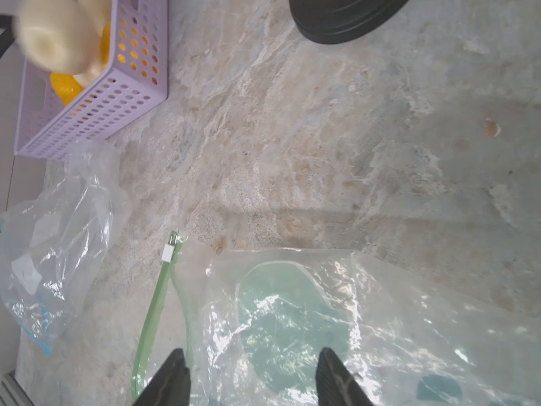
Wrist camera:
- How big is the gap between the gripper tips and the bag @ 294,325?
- The bag @ 294,325 lies roughly 5.1in from the fingertips.
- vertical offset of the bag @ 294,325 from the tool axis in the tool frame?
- Go 3.5in down.
